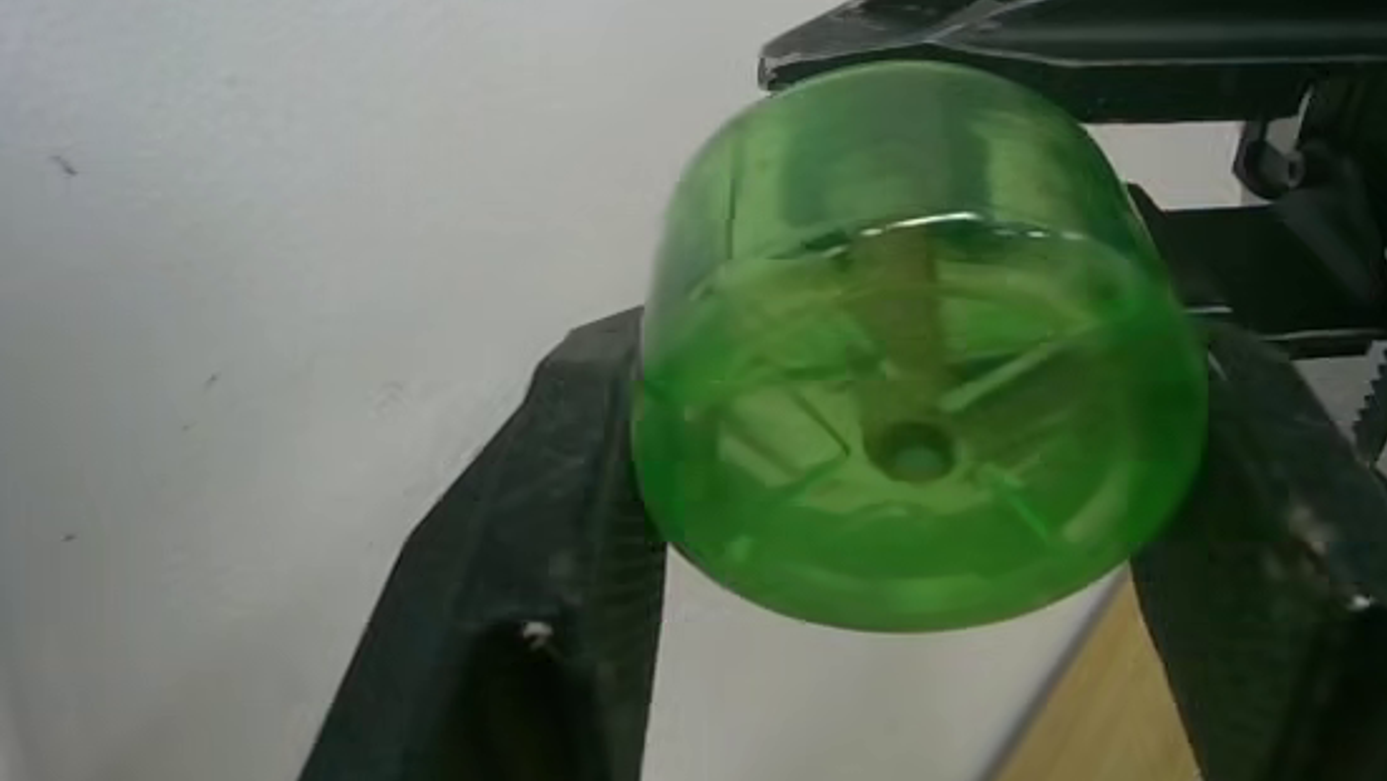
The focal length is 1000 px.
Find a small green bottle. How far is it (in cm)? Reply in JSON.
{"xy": [925, 391], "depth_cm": 6.6}
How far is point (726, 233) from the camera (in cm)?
6.8
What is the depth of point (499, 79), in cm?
20.1
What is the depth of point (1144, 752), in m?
0.40
